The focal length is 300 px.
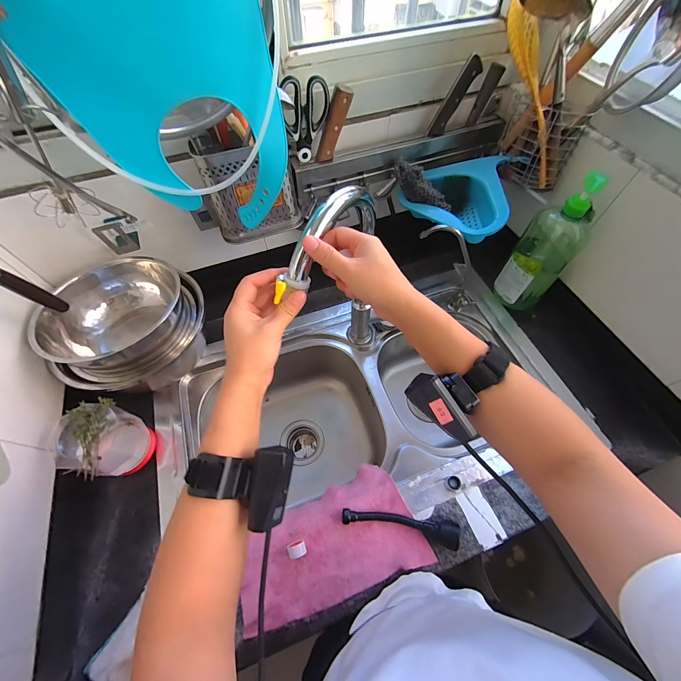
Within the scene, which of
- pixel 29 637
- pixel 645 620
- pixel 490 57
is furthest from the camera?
pixel 490 57

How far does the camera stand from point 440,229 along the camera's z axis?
0.584m

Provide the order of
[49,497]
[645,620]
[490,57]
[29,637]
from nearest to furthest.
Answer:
[645,620], [29,637], [49,497], [490,57]

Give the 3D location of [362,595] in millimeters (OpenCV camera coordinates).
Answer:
(34, 392, 463)

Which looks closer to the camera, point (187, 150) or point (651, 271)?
point (187, 150)

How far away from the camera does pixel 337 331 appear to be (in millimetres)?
709

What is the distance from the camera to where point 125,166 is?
335 millimetres

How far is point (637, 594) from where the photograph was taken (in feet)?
0.623

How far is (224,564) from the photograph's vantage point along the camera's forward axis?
0.850 ft

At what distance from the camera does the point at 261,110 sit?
13.57 inches

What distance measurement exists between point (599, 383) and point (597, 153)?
1.539 feet

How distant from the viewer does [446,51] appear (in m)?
0.578

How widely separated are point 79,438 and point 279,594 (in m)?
0.387

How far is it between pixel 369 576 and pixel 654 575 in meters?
0.390

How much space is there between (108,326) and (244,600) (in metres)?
0.529

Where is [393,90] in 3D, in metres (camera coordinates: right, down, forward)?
(0.108, -0.507, 0.611)

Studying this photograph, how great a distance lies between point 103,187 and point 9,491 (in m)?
0.489

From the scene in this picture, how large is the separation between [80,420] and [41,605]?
9.69 inches

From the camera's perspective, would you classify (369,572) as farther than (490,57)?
No

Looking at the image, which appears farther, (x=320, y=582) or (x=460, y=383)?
(x=320, y=582)

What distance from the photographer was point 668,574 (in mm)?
183

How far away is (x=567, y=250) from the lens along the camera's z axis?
60.2cm

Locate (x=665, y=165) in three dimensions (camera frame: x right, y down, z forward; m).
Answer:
(0.546, -0.294, 0.506)
